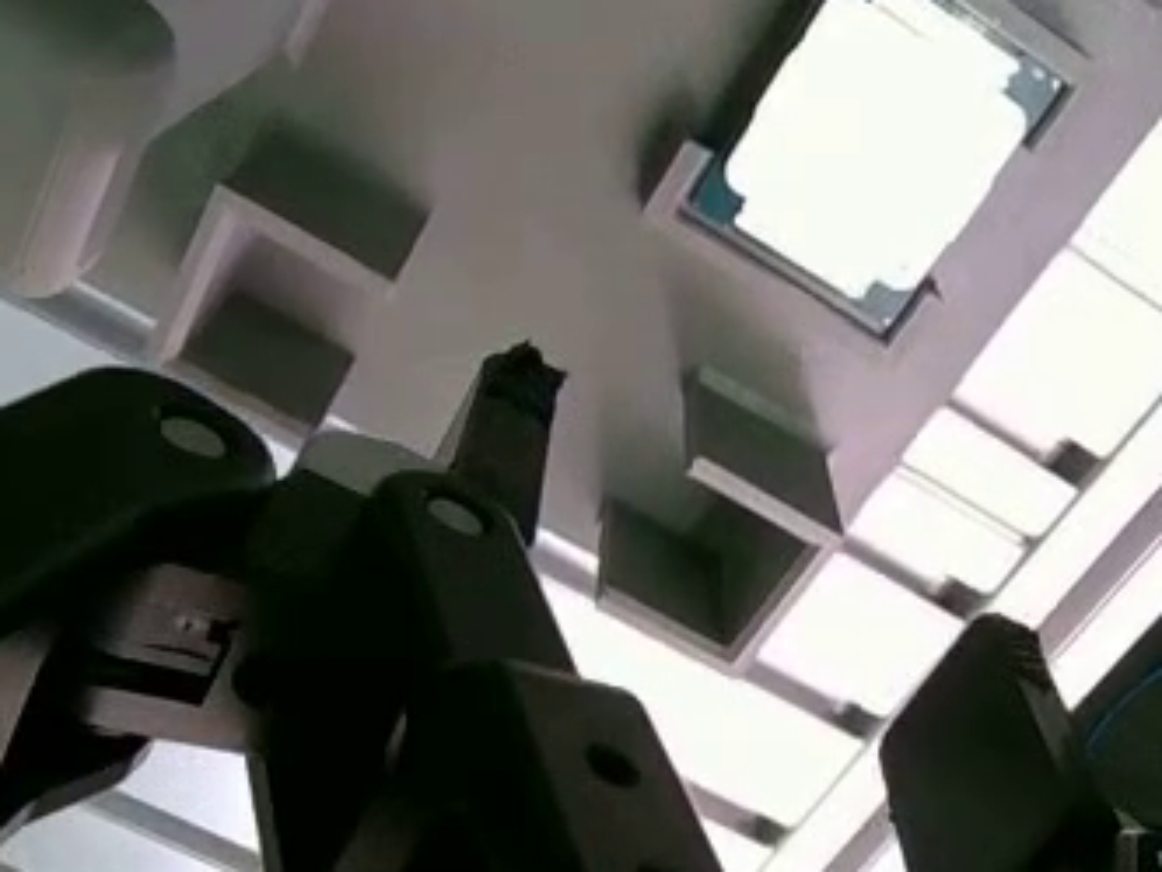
Query: Does the cpu measure less than 3 in from side to side? Return a boolean.
Result: true
Query: How far off is the cpu from whoever took this picture?
Result: about 9.6 in
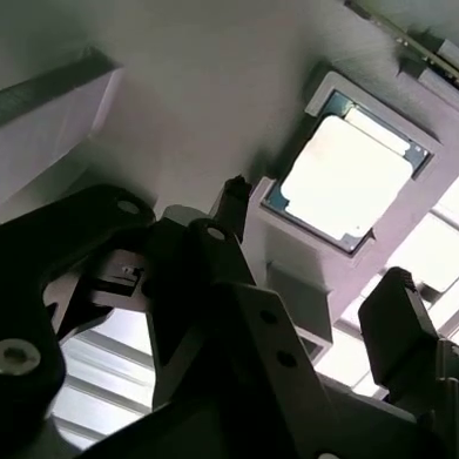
Query: How far off is the cpu from whoever took this picture?
Result: about 7.3 in
